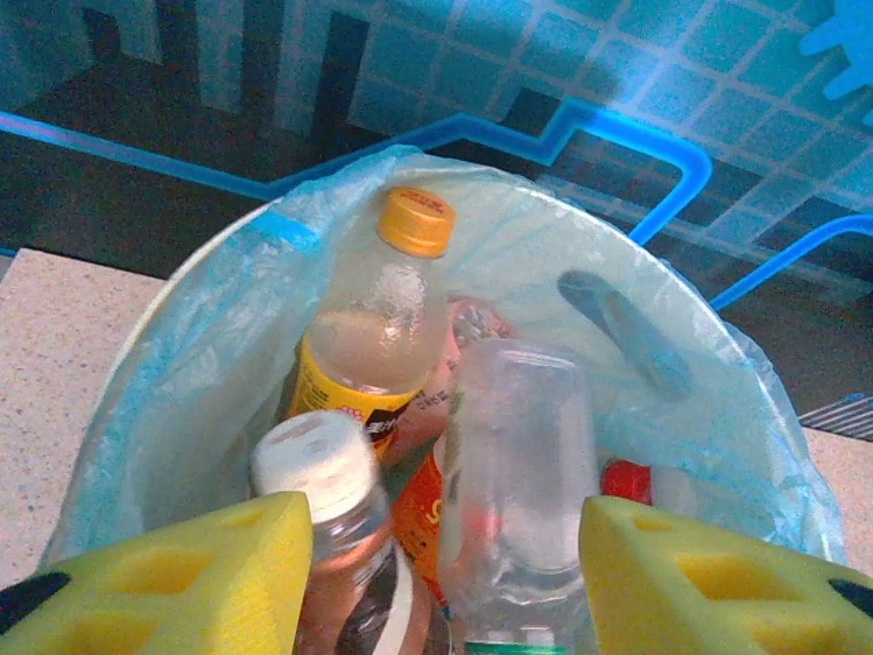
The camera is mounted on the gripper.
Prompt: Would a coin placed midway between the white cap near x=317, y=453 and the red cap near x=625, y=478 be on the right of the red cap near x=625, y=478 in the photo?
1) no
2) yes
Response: 1

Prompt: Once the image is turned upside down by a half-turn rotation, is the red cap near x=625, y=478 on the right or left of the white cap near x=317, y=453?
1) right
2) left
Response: 2

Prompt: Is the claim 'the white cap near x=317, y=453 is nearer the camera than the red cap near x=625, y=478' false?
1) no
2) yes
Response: 1

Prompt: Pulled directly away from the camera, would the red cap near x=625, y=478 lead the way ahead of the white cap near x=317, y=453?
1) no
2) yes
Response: 2

